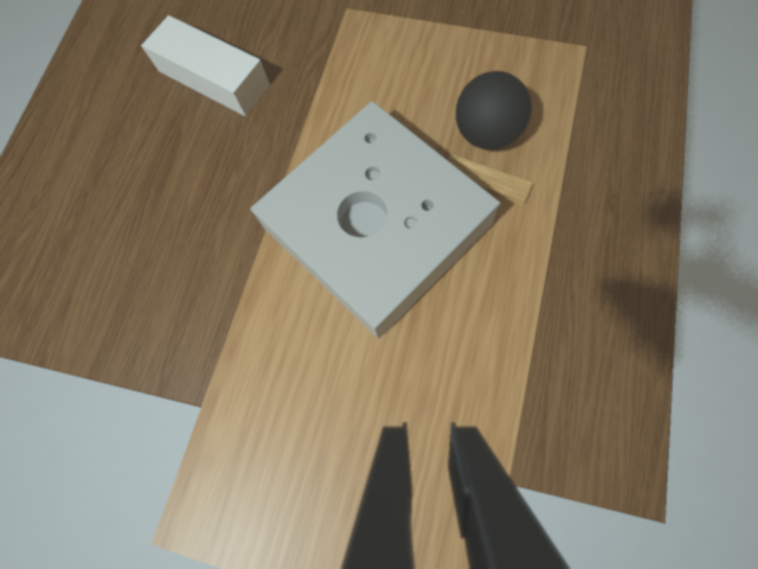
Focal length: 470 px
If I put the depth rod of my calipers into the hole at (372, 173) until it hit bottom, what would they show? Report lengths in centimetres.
0.8
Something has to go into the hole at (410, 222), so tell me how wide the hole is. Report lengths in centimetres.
1.1
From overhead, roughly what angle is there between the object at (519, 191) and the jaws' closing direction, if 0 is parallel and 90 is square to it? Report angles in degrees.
25
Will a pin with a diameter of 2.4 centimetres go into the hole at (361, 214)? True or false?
True.
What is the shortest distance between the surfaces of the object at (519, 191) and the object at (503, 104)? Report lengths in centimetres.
1.3
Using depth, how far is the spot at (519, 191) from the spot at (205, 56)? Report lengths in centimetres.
33.0
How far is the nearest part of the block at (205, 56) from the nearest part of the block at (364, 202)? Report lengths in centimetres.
11.0
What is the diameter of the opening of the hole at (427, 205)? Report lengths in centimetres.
1.0
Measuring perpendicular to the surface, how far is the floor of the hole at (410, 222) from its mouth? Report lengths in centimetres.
0.5
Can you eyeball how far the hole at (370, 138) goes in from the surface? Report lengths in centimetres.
0.9
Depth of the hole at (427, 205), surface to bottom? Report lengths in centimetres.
1.3
